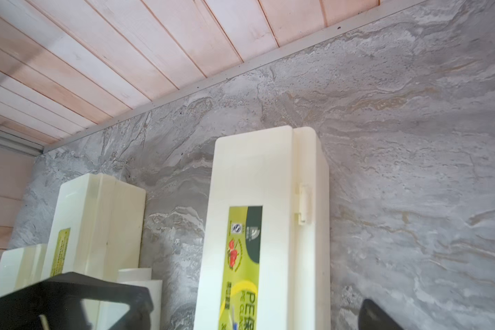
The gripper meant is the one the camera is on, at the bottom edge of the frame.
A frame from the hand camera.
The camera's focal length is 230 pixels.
<question>How far in front of the end effector tip, along its axis, is the yellow-green label @ (238, 312), in metres?</question>
<answer>0.043 metres</answer>
<question>In this wrist-cam shot, is the plastic wrap roll @ (127, 275) right of the fingers? Write 1 for yes and 0 for no.</question>
<answer>0</answer>
<question>Estimate how far from the lens the plastic wrap roll @ (127, 275) is. [metres]</question>
<answer>0.281 metres</answer>
<question>State whether the yellow-green label @ (238, 312) appears left or right of the gripper.</question>
<answer>left</answer>
